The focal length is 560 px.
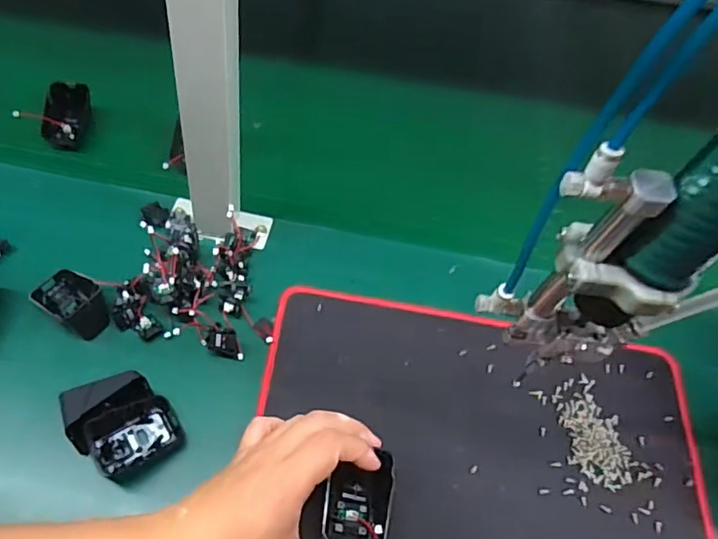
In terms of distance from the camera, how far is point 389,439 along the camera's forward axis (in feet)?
1.48

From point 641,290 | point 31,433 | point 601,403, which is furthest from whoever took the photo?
point 601,403

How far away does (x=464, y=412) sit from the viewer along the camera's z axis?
1.554 ft

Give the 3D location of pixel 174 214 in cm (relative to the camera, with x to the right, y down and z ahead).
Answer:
(-18.2, -5.4, 53.5)

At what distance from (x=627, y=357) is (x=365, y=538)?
0.28m

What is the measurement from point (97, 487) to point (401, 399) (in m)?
0.26

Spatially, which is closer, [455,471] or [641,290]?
[641,290]

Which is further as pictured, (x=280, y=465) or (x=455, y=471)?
(x=455, y=471)

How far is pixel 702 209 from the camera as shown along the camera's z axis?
23.4 centimetres

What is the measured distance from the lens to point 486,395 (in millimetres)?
484

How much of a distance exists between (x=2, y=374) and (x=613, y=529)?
0.49 m

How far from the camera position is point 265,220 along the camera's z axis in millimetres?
546

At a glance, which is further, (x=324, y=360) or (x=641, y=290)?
(x=324, y=360)

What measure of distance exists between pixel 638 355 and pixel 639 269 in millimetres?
302

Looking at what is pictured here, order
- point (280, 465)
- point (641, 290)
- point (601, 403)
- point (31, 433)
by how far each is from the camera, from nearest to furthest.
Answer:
point (641, 290) < point (280, 465) < point (31, 433) < point (601, 403)

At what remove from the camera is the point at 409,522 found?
0.42m

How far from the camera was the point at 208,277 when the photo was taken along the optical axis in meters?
0.49

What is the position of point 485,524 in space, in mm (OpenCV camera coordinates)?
(90, 189, 431)

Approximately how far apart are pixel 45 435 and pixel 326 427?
224 mm

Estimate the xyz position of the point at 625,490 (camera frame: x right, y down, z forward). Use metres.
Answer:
(0.196, 0.168, 0.461)

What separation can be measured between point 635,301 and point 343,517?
0.24 m

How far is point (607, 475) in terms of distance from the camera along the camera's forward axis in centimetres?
46.4

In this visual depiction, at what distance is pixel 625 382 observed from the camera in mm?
515
